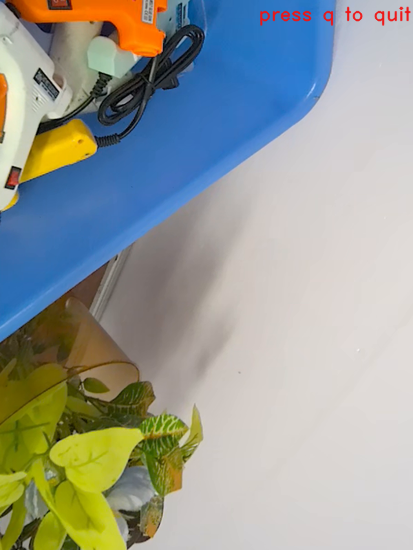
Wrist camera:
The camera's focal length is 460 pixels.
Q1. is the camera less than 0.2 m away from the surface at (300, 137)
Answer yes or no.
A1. No.

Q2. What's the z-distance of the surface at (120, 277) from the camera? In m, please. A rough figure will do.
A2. 0.66 m.

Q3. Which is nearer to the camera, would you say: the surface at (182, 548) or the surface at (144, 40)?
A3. The surface at (144, 40).

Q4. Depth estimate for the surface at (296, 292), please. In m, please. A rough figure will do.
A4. 0.47 m.

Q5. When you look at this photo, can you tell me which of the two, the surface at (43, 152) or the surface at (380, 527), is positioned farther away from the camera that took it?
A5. The surface at (380, 527).

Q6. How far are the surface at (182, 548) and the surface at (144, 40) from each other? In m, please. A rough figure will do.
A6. 0.62 m.

